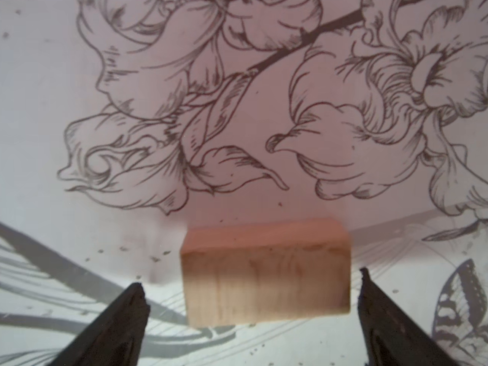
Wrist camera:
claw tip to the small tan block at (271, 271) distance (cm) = 1.4
